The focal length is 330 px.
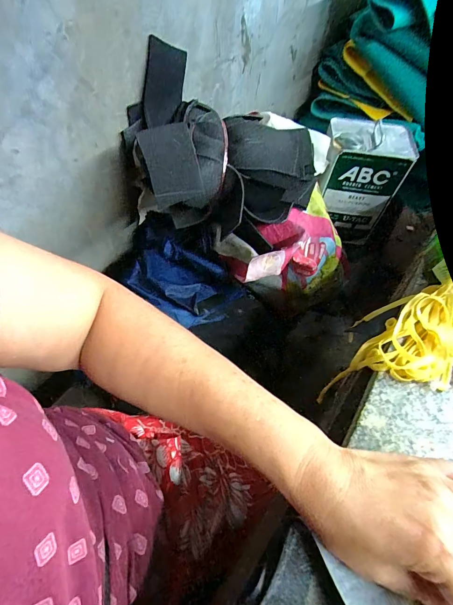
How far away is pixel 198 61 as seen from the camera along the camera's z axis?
0.526 metres

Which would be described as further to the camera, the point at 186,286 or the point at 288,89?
the point at 288,89

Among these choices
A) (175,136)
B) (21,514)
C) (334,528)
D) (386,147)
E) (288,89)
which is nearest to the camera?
(21,514)

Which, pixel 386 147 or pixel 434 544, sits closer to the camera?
pixel 434 544

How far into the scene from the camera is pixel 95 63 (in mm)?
416

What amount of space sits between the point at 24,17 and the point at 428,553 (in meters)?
0.537

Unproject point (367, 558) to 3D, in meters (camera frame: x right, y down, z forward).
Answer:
(0.082, 0.148, 0.190)

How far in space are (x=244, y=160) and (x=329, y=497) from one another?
1.421 ft

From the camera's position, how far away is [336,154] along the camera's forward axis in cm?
59.5

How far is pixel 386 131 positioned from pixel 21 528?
0.746 metres

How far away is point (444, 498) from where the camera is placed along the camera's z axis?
0.195m

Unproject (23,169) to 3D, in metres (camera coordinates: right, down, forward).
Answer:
(-0.258, -0.168, 0.417)

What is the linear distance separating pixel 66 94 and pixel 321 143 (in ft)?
1.329

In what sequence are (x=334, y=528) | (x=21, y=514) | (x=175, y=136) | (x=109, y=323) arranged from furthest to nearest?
(x=175, y=136) > (x=109, y=323) > (x=334, y=528) > (x=21, y=514)

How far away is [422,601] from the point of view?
0.210 meters

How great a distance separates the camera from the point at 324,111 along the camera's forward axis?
2.799 feet

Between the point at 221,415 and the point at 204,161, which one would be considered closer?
the point at 221,415

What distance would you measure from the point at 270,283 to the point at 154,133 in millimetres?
290

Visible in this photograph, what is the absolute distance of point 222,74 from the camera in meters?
0.584

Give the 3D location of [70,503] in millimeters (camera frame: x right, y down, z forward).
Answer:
(-95, 122, 200)

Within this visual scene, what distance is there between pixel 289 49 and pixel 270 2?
14.2 centimetres

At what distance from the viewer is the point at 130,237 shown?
0.637 meters

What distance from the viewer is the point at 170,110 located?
50.6 centimetres
